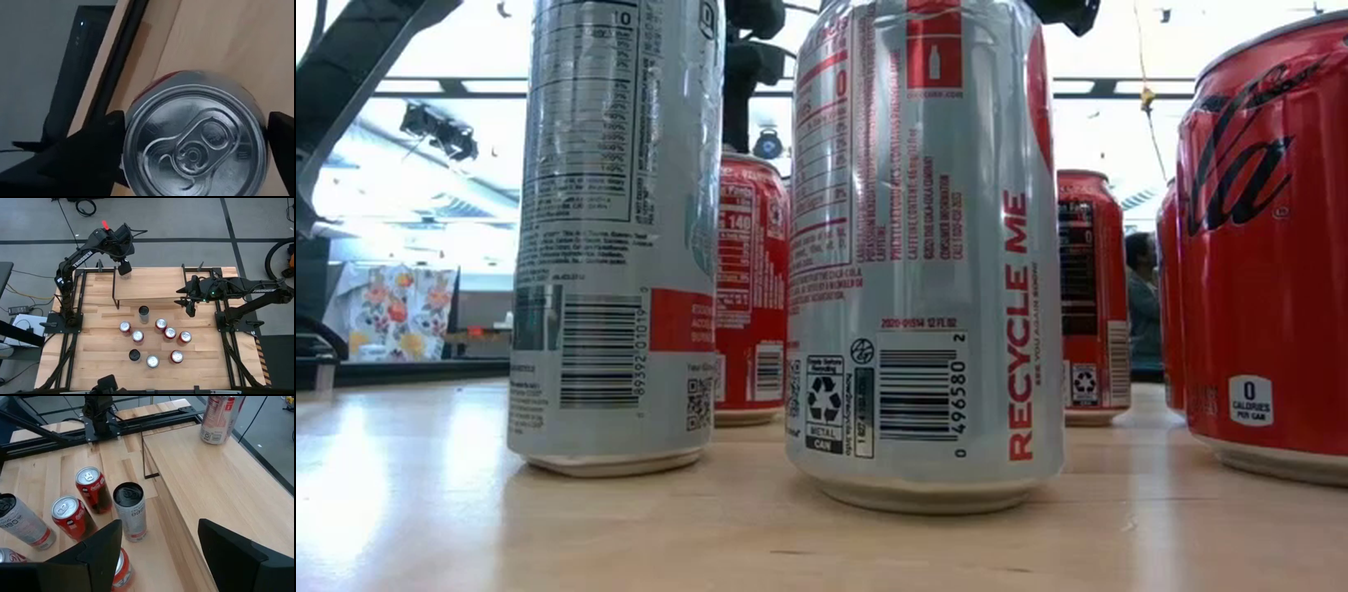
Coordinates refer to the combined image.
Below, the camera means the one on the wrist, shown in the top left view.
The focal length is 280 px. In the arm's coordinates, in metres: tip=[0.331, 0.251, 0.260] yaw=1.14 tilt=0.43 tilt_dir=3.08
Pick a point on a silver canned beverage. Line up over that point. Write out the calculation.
Silver canned beverage: at (193, 147)
Spot straight below the gripper: (199, 125)
Gap right in the image ≈ -0.002 m
Gap up in the image ≈ -0.007 m
Image right, in the arm's axes = (cos(yaw), sin(yaw)) = (cos(1.14), sin(1.14)) = (0.418, 0.909)
Image up, in the arm's axes = (-sin(yaw), cos(yaw)) = (-0.909, 0.418)
Move = gap right * image right + gap up * image up = -0.002 * (0.418, 0.909) + (-0.007) * (-0.909, 0.418) = (0.006, -0.005) m
New position = tip + move = (0.331, 0.251) + (0.006, -0.005) = (0.337, 0.246) m
Distance to move = sqrt(0.006^2 + (-0.005)^2) = 0.008 m
Lined up already (within 0.02 m)? 0.008 < 0.02, so yes
